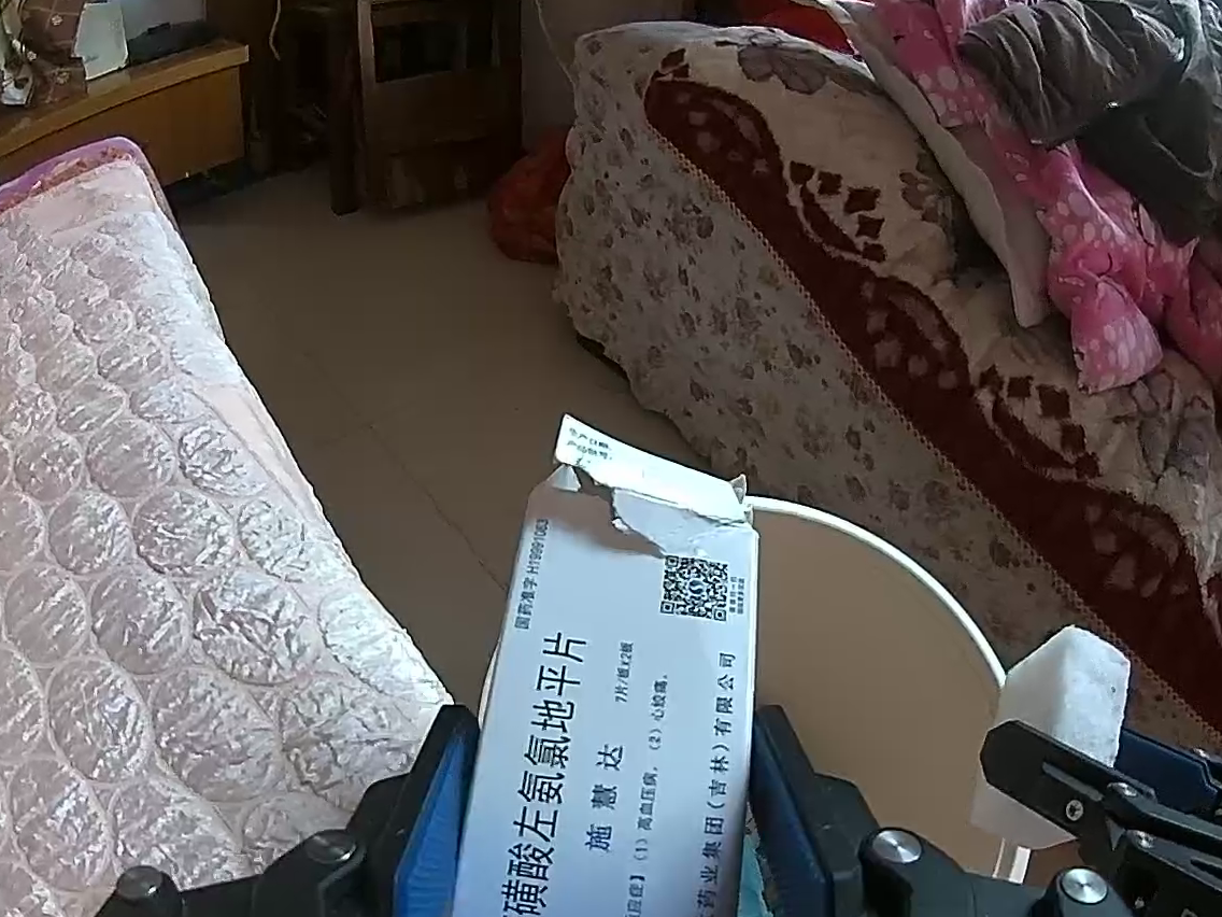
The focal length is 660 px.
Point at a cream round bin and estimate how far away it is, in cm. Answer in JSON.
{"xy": [932, 591], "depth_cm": 32.2}
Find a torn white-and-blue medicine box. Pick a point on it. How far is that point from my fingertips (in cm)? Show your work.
Where the fingertips would meet: at (605, 726), depth ≈ 13.1 cm
Torn white-and-blue medicine box: at (609, 677), depth ≈ 10.9 cm
Ahead = object depth − fingertip depth = 10.9 − 13.1 = -2.2 cm
Right of the fingertips ≈ 0.1 cm
Down from the fingertips ≈ -1.4 cm
Straight-line distance = √(ahead² + right² + down²) = √((-2.2)² + 0.1² + (-1.4)²) = 2.6 cm
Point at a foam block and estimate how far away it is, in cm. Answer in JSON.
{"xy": [1066, 709], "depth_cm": 14.6}
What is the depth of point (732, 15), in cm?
103.8
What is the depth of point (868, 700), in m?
0.377
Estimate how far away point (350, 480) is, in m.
0.781
